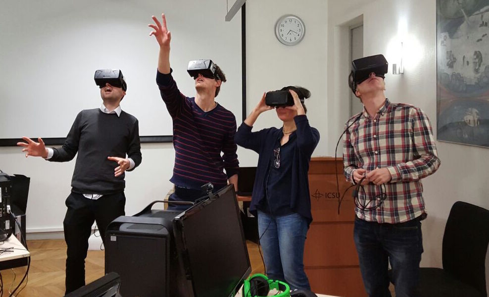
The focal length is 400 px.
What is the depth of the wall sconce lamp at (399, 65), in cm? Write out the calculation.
Edges: (400, 41), (400, 74)
Actual span ≈ 27.1 cm
Span in the image = 74 − 41 = 33 px
Depth = focal length × actual span ÷ span in the image = 400 × 27.1 ÷ 33 = 328.5 cm
